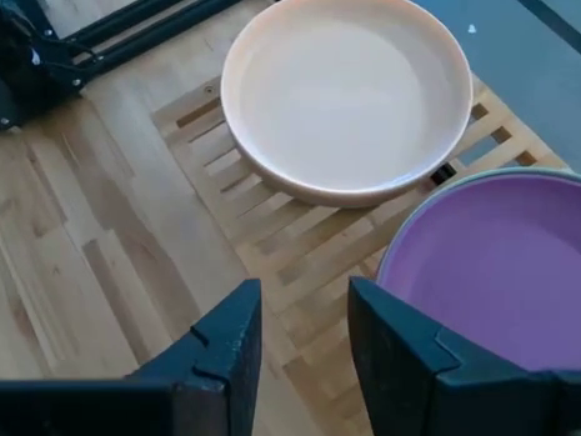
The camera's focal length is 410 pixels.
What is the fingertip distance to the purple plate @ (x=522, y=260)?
Looks like 218 millimeters.
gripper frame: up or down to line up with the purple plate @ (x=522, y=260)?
The gripper should go down.
